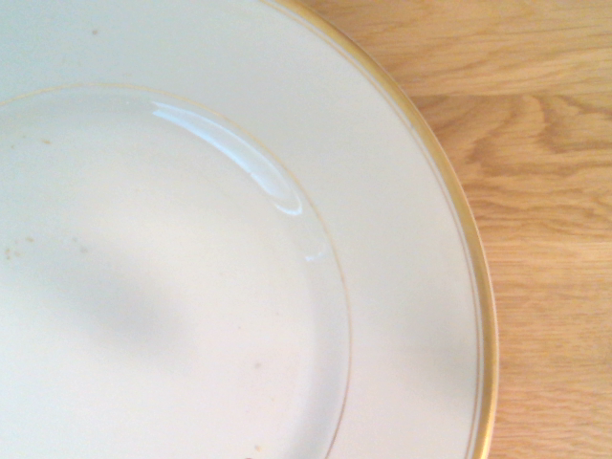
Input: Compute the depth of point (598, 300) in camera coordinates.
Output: Estimated at 19.7 centimetres.
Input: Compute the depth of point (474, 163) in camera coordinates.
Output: Estimated at 19.9 centimetres.
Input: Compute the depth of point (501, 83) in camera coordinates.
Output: Estimated at 19.9 centimetres.
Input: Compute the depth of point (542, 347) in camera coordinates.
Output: Estimated at 19.9 centimetres.
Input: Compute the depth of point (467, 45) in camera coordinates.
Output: Estimated at 19.9 centimetres.
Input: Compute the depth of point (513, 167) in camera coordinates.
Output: Estimated at 19.9 centimetres.
